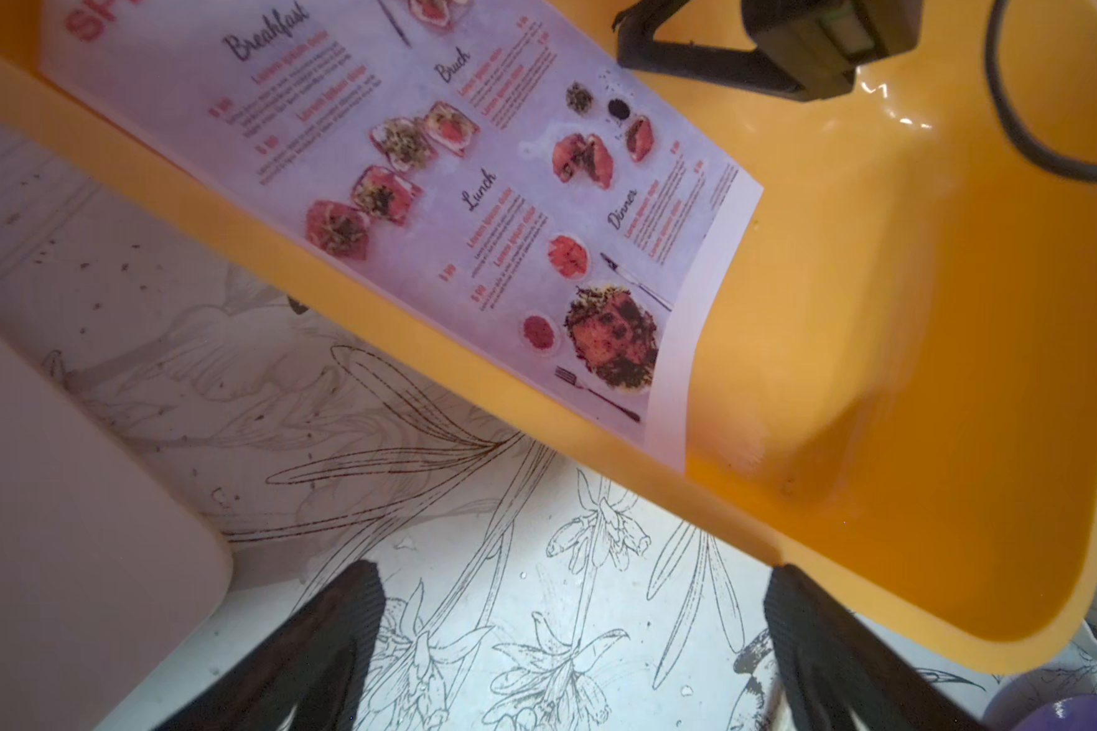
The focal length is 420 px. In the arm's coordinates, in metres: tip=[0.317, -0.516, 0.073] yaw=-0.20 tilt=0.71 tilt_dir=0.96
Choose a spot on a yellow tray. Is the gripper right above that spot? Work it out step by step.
Yellow tray: pixel (910, 371)
Going straight down, the gripper lands at: (525, 529)
Offset right in the image ≈ 0.171 m
Offset up in the image ≈ 0.056 m
Image right, in the arm's axes = (cos(yaw), sin(yaw)) = (cos(-0.20), sin(-0.20)) = (0.980, -0.199)
Image up, in the arm's axes = (-sin(yaw), cos(yaw)) = (0.199, 0.980)
Move = offset right × image right + offset up × image up = 0.171 × (0.980, -0.199) + 0.056 × (0.199, 0.980) = (0.179, 0.021) m
Goal = tip + move = (0.317, -0.516) + (0.179, 0.021) = (0.496, -0.495) m
Length of the move = √(0.179² + 0.021²) = 0.180 m
Lined up (within 0.02 m)? 0.180 ≥ 0.02, so no
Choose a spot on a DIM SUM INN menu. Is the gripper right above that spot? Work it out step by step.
DIM SUM INN menu: pixel (420, 125)
Going straight down, the gripper lands at: (525, 529)
Offset right in the image ≈ -0.041 m
Offset up in the image ≈ 0.130 m
Image right, in the arm's axes = (cos(yaw), sin(yaw)) = (cos(-0.20), sin(-0.20)) = (0.980, -0.199)
Image up, in the arm's axes = (-sin(yaw), cos(yaw)) = (0.199, 0.980)
Move = offset right × image right + offset up × image up = -0.041 × (0.980, -0.199) + 0.130 × (0.199, 0.980) = (-0.014, 0.136) m
Goal = tip + move = (0.317, -0.516) + (-0.014, 0.136) = (0.303, -0.380) m
Length of the move = √((-0.014)² + 0.136²) = 0.137 m
Lined up (within 0.02 m)? 0.137 ≥ 0.02, so no
